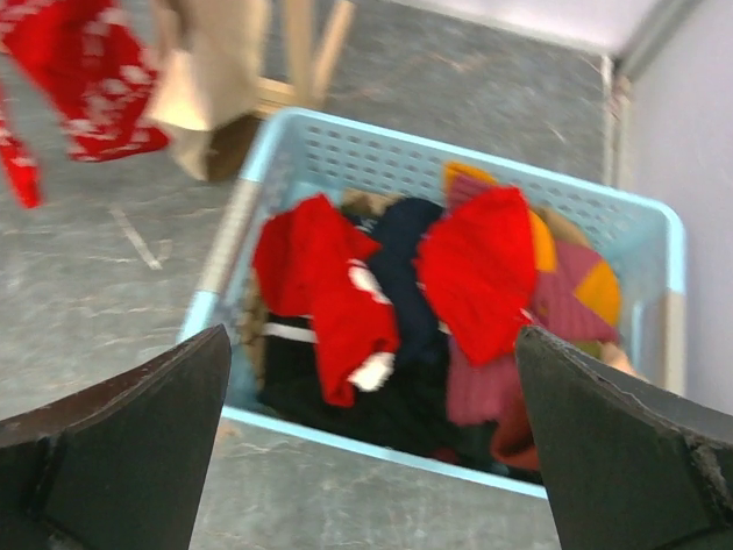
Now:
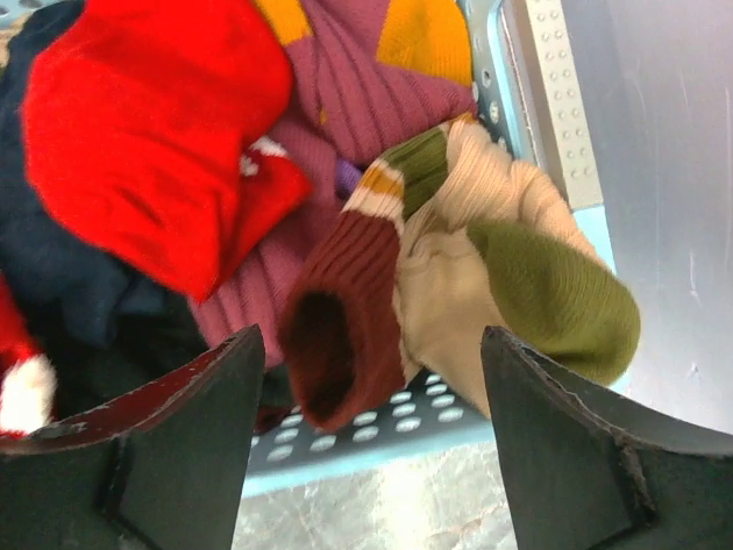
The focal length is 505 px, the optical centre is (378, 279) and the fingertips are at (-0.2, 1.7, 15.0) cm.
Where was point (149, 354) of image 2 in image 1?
[413, 386]
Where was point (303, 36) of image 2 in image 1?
[548, 270]
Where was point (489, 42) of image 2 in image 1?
[632, 317]
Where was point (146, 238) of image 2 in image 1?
[465, 326]
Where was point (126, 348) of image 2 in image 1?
[402, 376]
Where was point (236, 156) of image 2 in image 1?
[516, 309]
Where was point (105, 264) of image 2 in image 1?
[427, 327]
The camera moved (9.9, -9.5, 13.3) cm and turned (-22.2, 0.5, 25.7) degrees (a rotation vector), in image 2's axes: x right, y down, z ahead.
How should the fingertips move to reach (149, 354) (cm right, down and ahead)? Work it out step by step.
Same point in image 1: (413, 386)
Lens distortion: small
With the camera's turn undone = (413, 386) rotated by (22.2, -0.5, -25.7) degrees = (408, 169)
Shift in x = 408 − 149 = 259 px
Pixels from centre = 408 − 378 = 30 px
Depth = (focal length × move right − pixels from centre × move ahead) ÷ shift = (505 × 9.9 − 30 × 13.3) ÷ 259 = (4999.5 − 399) ÷ 259 = 4600.5 ÷ 259 = 17.8 cm
Right of the camera = (x − centre x) × depth ÷ focal length = (149 − 378) × 17.8 ÷ 505 = -8.1 cm
Down from the camera = (y − centre y) × depth ÷ focal length = (354 − 279) × 17.8 ÷ 505 = 2.6 cm
From the fingertips = (right, down, depth) − fingertips = (-8.1, 2.6, 17.8) − (-0.2, 1.7, 15.0) = (-7.9, 0.9, 2.8) cm
Is that point where the fingertips would close? no
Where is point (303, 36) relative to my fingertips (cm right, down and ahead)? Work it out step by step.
Same point in image 1: (548, 270)
Lens distortion: small
With the camera's turn undone = (548, 270) rotated by (22.2, -0.5, -25.7) degrees = (493, -15)
Shift in x = 493 − 303 = 190 px
Pixels from centre = 493 − 378 = 115 px
Depth = (focal length × move right − pixels from centre × move ahead) ÷ shift = (505 × 9.9 − 115 × 13.3) ÷ 190 = (4999.5 − 1529.5) ÷ 190 = 3470 ÷ 190 = 18.3 cm
Right of the camera = (x − centre x) × depth ÷ focal length = (303 − 378) × 18.3 ÷ 505 = -2.7 cm
Down from the camera = (y − centre y) × depth ÷ focal length = (36 − 279) × 18.3 ÷ 505 = -8.8 cm
From the fingertips = (right, down, depth) − fingertips = (-2.7, -8.8, 18.3) − (-0.2, 1.7, 15.0) = (-2.5, -10.5, 3.3) cm
Is that point where the fingertips would close? no
